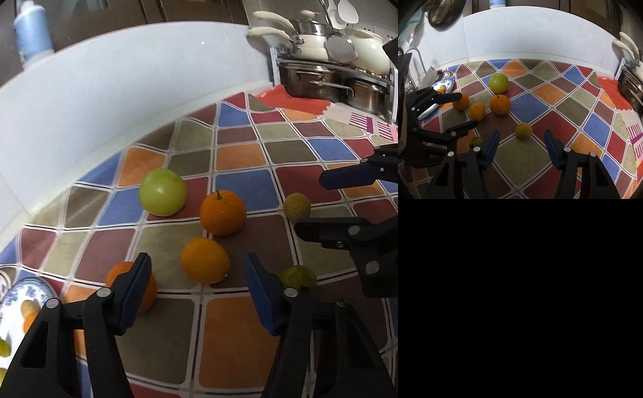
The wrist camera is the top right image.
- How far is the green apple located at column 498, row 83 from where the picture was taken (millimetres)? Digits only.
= 203
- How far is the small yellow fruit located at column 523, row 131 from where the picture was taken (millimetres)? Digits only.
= 137
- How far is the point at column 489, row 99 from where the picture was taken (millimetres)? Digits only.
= 216
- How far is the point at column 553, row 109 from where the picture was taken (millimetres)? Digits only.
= 195
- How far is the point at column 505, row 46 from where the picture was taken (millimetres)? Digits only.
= 290
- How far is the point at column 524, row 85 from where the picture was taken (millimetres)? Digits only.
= 258
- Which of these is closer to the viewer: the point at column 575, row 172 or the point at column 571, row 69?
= point at column 575, row 172
